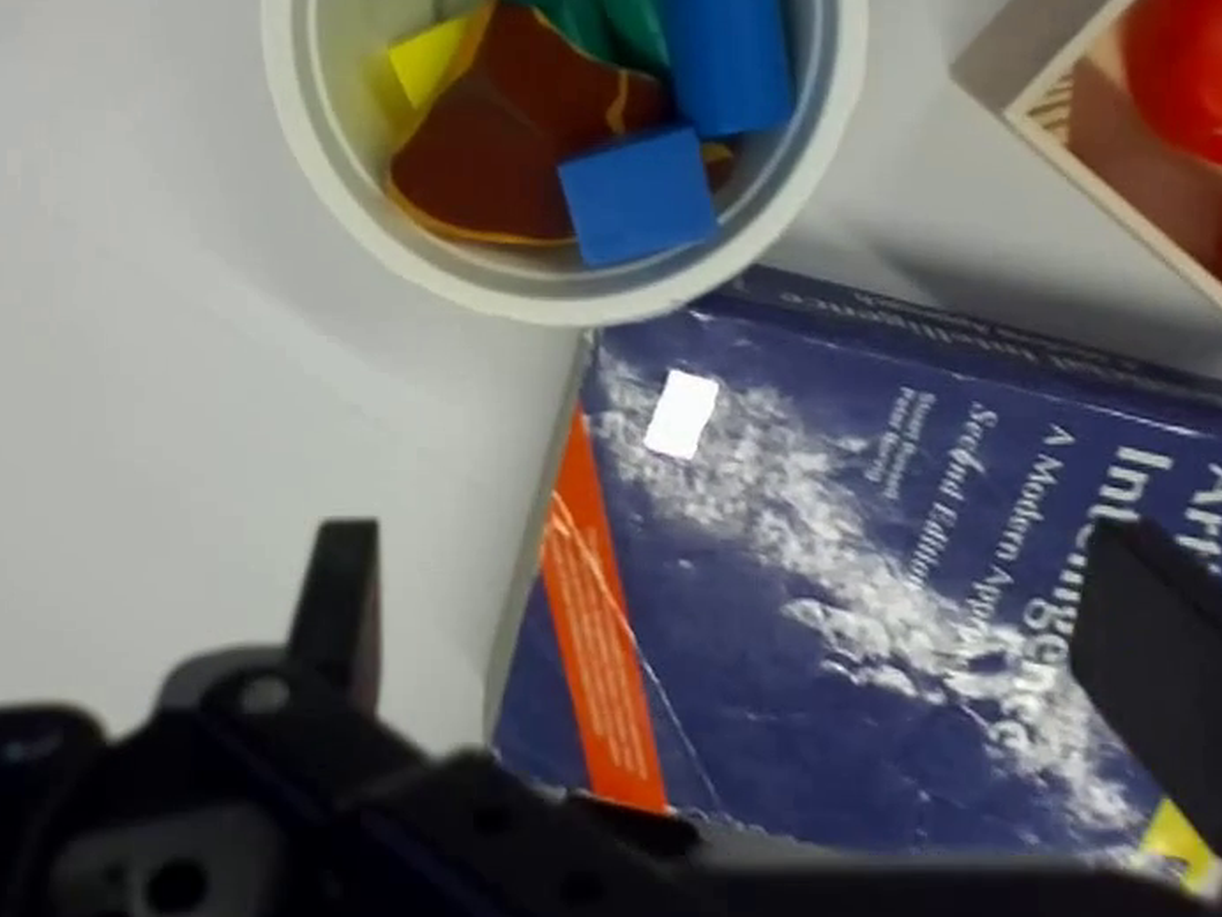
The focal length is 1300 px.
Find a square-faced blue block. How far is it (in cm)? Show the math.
Pixel: (641, 207)
Endpoints: (570, 216), (706, 178)
Span in the image = sqrt((706 - 570)^2 + (216 - 178)^2) = 141 px
True span ≈ 3.8 cm
Distance from the camera = focal length * true span / span in the image = 1300 * 3.8 / 141 = 35.0 cm
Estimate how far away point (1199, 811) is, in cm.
13.4
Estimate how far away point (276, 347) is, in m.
0.437
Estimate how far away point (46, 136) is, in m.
0.411
